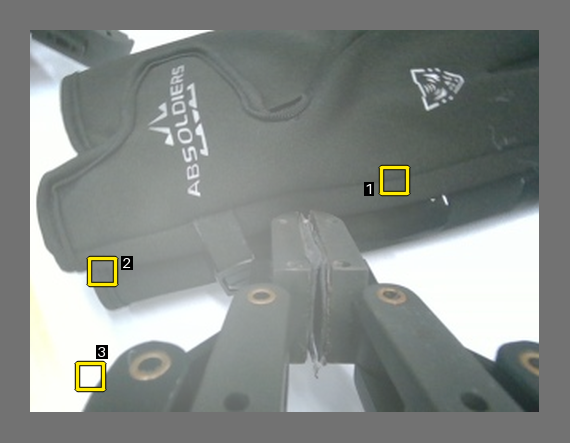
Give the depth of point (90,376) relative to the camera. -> Estimated at 12.5 centimetres.
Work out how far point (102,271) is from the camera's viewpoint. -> Depth: 10.6 centimetres.
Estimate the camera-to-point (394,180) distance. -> Estimated at 10.8 centimetres.
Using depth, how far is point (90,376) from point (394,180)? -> About 12.8 centimetres apart.
